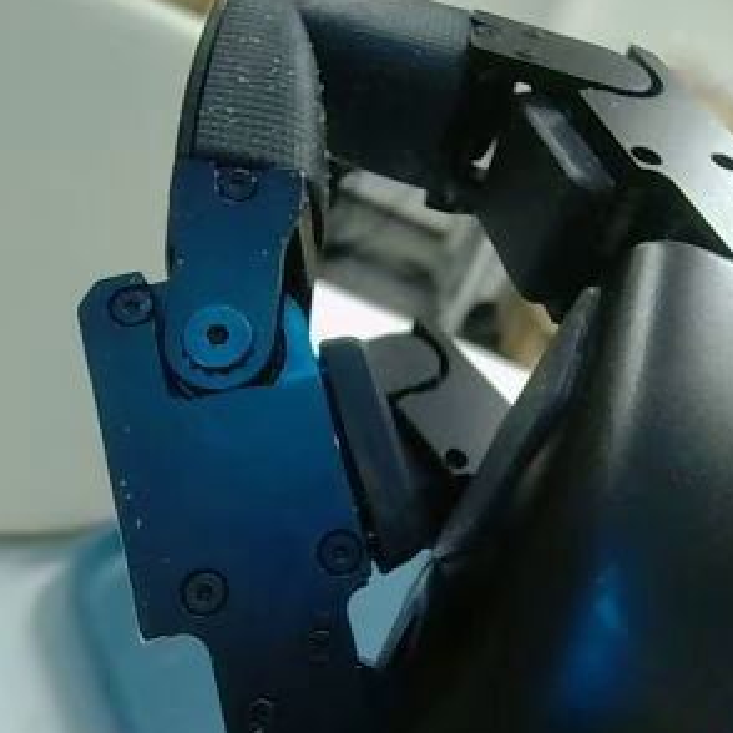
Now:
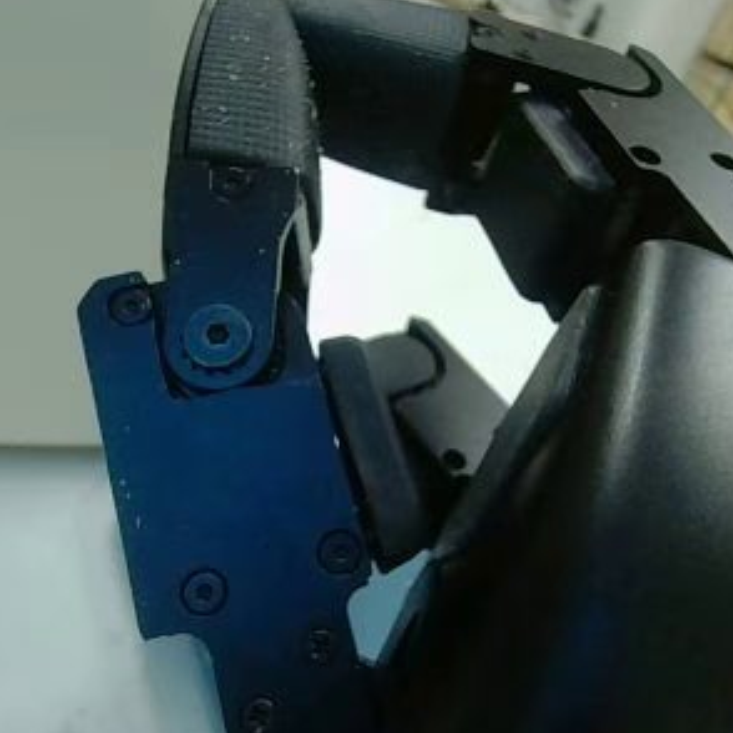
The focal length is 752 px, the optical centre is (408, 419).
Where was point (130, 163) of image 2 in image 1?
[77, 263]
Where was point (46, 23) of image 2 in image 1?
[11, 138]
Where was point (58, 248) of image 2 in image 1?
[0, 338]
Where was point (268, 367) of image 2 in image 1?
on the gripper
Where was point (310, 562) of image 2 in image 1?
on the gripper
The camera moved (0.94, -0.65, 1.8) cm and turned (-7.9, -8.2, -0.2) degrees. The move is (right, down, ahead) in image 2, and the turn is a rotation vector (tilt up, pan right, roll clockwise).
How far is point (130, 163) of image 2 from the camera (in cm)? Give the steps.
Same point in image 1: (77, 263)
Lens distortion: small
Corrected for the turn = (77, 263) rotated by (7.9, 8.2, 0.2) degrees = (190, 161)
Shift in x = 190 - 130 = 60 px
Pixels from centre = 190 - 408 = -218 px
Depth = (focal length × move right - pixels from centre × move ahead) / shift = (752 × 0.94 - (-218) × 1.8) / 60 = (706.88 - (-392.4)) / 60 = 1099.28 / 60 = 18.3 cm
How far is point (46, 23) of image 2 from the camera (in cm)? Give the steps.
Same point in image 1: (11, 138)
Lens distortion: small
Corrected for the turn = (11, 138) rotated by (7.9, 8.2, 0.2) degrees = (122, 34)
Shift in x = 122 - 46 = 76 px
Pixels from centre = 122 - 408 = -286 px
Depth = (focal length × move right - pixels from centre × move ahead) / shift = (752 × 0.94 - (-286) × 1.8) / 76 = (706.88 - (-514.8)) / 76 = 1221.68 / 76 = 16.1 cm
